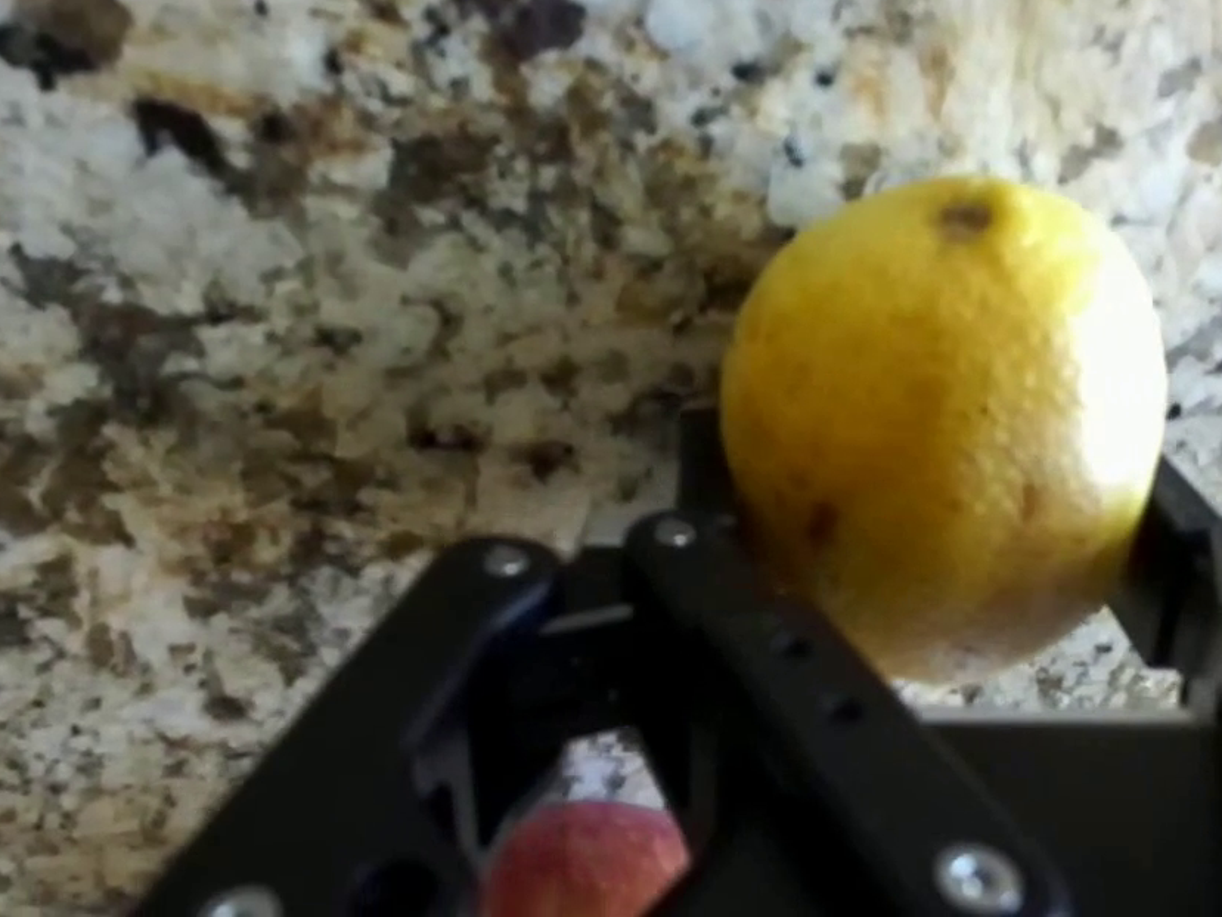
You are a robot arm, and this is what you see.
Q1. Quick check: is the lemon too wide for fingers that open to 0.03 metres?
A1. yes

Q2. Considering only the image's vertical axis, to reach the apple, which way does the lemon need to move?
A2. down

Q3. answer left or right: which way must the lemon move to be horizontally centred in the image?
A3. left

Q4. From the camera's view, to reach the lemon, which way must the apple travel horizontally?
A4. right

